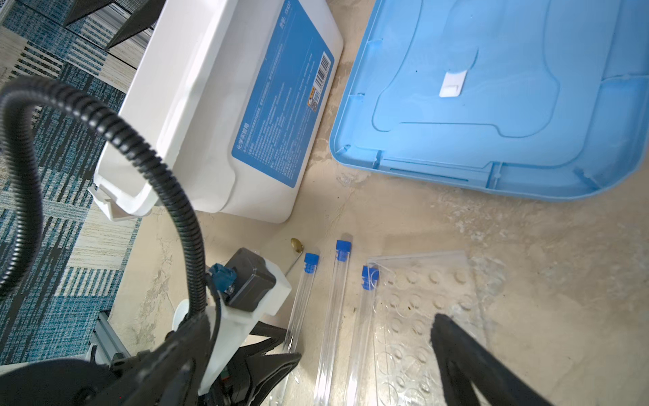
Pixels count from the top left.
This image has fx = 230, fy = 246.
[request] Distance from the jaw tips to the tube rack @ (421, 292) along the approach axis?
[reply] 8.2 cm
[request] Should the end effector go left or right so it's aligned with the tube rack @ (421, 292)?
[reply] Right
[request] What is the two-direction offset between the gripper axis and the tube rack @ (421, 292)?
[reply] 9.0 cm right and 7.0 cm down
